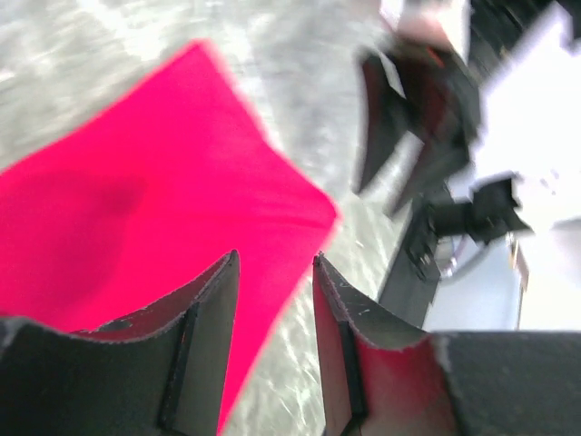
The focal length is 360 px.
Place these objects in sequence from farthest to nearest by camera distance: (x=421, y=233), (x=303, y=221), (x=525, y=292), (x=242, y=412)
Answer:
(x=525, y=292) > (x=421, y=233) > (x=303, y=221) > (x=242, y=412)

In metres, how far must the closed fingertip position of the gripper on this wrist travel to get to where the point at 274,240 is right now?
0.191

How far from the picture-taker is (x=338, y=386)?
0.236 feet

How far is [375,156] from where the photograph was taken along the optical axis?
30.4cm

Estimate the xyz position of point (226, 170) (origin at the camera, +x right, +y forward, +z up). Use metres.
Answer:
(-0.053, 0.303, 0.043)

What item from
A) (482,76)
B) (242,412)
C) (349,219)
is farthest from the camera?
(349,219)

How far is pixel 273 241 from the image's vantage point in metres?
0.339

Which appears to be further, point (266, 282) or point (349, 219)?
point (349, 219)

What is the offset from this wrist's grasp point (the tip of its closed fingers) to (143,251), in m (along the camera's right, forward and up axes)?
(-0.094, 0.094, -0.004)

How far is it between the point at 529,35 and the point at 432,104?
9.5cm

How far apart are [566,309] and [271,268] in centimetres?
115.0

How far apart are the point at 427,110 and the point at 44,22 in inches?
10.55

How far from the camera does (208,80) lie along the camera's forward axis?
31.4cm

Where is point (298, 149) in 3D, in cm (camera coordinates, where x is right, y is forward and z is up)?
(1.0, 39.9, 7.9)

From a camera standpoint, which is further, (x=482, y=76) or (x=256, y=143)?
(x=256, y=143)

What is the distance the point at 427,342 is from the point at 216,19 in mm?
376

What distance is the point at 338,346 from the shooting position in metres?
0.072

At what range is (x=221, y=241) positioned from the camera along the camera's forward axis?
0.293 meters

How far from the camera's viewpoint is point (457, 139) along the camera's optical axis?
0.265m

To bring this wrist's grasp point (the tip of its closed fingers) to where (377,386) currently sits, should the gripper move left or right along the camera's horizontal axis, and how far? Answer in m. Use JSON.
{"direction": "right", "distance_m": 0.019}

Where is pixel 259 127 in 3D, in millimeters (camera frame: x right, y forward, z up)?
(-29, 345, 90)

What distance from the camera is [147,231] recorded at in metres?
0.248

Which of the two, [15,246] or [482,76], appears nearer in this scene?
[15,246]

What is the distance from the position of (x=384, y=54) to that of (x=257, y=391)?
0.302m

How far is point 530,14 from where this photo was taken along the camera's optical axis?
24.8 centimetres

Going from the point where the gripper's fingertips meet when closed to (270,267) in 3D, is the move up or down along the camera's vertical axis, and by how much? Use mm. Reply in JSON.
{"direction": "down", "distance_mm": 27}

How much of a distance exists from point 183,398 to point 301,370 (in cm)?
31.4
